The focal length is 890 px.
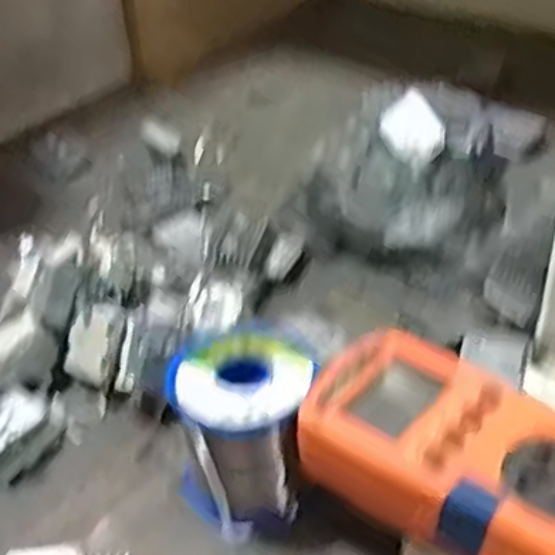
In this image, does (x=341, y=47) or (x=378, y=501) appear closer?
(x=378, y=501)

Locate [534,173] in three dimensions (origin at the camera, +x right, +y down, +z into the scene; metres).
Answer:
(0.172, -0.070, 0.612)

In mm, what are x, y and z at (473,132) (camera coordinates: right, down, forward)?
(130, -96, 601)

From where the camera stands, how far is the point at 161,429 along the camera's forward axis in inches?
17.17

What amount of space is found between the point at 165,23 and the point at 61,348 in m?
0.404

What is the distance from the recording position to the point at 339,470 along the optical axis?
0.350 m

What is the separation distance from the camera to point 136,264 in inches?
20.46

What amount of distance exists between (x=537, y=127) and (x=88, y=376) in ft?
1.191

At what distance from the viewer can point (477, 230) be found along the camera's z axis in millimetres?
526

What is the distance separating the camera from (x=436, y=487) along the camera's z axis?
33.2 cm

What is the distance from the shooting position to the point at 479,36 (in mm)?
704

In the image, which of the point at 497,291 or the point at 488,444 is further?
the point at 497,291

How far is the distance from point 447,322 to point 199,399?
0.159 metres

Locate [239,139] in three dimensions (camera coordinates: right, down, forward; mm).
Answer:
(-27, -96, 625)

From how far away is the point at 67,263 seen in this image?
45.9 centimetres

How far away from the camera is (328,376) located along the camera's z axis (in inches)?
14.73

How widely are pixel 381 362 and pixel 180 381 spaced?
8.6cm

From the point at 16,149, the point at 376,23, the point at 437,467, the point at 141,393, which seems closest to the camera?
the point at 437,467

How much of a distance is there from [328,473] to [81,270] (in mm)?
180

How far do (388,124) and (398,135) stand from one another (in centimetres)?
1.2

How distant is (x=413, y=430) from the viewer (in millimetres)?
344

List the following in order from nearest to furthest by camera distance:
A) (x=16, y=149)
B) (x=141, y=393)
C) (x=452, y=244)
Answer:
(x=141, y=393) < (x=452, y=244) < (x=16, y=149)

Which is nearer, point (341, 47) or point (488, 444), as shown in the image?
point (488, 444)
